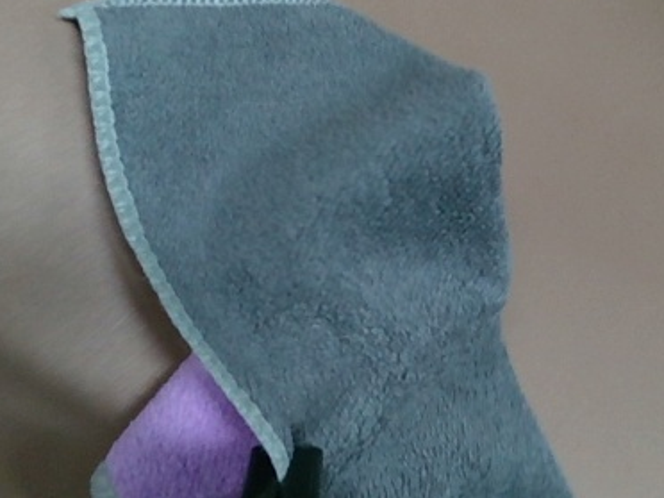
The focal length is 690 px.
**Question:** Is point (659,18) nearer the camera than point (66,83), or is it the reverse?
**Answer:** Point (66,83).

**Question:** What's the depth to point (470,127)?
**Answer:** About 20.3 cm.

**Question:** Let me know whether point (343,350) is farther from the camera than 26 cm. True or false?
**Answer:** False.

